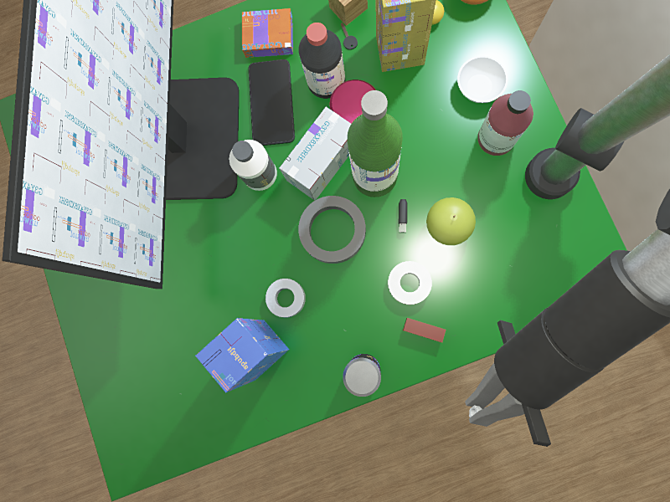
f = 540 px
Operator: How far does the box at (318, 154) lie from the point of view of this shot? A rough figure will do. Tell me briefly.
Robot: About 86 cm.
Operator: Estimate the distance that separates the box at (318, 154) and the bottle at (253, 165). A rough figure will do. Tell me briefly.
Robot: Roughly 10 cm in a straight line.
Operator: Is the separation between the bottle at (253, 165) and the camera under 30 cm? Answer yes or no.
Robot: no
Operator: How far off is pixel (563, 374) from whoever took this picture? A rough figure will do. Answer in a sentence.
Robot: I'd estimate 42 cm.
